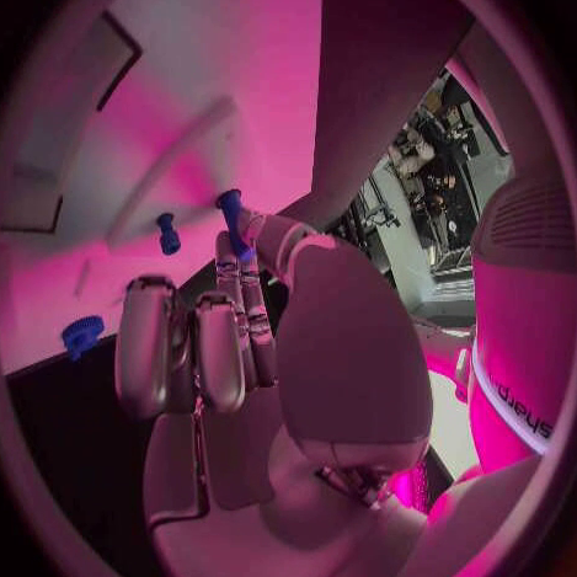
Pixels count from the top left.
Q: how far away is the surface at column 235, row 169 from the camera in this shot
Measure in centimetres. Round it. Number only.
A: 10
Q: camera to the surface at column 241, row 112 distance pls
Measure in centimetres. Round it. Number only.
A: 7
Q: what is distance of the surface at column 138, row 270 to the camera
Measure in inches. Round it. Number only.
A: 5
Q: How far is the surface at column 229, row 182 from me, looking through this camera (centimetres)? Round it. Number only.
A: 11
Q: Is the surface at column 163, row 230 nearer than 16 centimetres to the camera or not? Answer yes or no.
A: yes
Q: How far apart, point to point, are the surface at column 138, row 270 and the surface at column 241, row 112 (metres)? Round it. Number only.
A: 0.14
